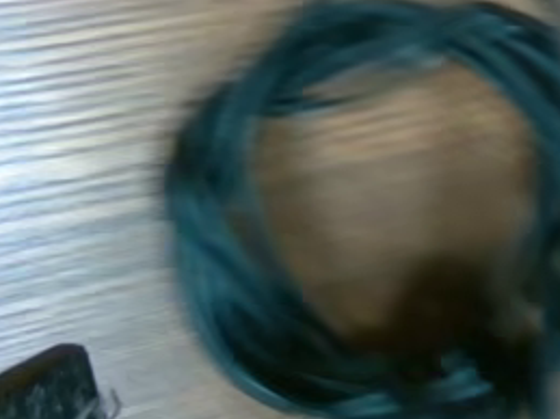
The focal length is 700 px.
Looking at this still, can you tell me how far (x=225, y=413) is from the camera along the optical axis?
0.179 m

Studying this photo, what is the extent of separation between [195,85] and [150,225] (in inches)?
1.32

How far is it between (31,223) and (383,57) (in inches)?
3.38

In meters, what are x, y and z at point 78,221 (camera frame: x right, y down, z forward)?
(-0.043, 0.002, 0.170)

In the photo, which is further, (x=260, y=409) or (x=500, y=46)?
(x=260, y=409)

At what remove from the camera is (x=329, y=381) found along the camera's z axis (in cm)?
17.3

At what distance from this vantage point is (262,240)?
17.0 cm

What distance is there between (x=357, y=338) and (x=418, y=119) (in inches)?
2.17

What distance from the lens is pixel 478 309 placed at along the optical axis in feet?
0.567

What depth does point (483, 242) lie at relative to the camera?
169mm

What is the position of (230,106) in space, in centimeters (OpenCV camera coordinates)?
(-1.1, -2.3, 16.3)

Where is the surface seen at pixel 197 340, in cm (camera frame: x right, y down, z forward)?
(-1.8, 3.0, 17.5)

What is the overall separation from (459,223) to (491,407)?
0.161 ft

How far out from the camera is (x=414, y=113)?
16.3 cm

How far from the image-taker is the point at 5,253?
172 mm

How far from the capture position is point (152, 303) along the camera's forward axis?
0.174 meters

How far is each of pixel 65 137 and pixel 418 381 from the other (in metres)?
0.100

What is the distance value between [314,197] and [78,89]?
0.185ft

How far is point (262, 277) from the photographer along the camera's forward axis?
0.169 meters
